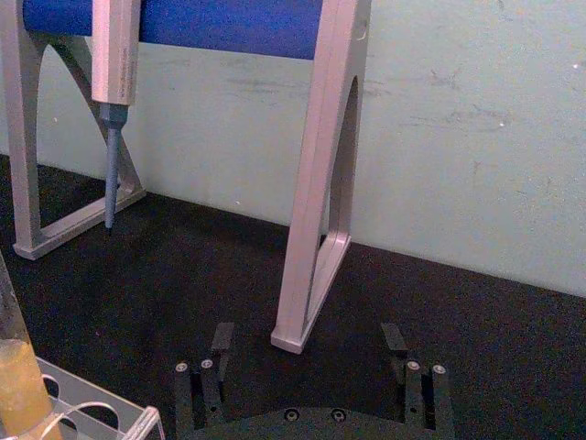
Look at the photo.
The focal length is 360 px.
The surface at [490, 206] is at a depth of 35 cm.
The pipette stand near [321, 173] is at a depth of 24 cm.
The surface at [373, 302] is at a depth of 33 cm.
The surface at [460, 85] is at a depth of 31 cm.
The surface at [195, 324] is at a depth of 30 cm.
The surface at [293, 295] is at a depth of 27 cm.
